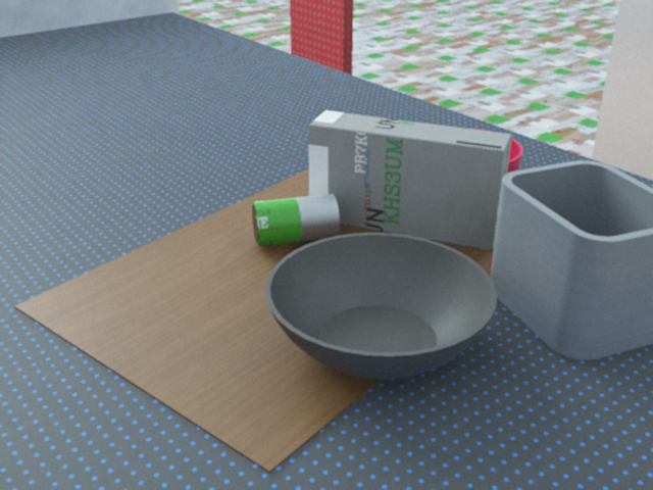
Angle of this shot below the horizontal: 29°
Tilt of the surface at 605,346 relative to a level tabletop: 90°
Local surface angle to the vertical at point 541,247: 0°
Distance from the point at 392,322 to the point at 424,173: 13.1 centimetres
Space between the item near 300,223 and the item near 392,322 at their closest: 6.3 centimetres
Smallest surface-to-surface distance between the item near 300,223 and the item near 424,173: 0.4 centimetres
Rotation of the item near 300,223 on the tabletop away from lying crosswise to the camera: 13°
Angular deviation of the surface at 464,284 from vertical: 29°
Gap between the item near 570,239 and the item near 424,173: 3.3 centimetres
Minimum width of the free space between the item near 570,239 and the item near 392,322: 2.9 centimetres
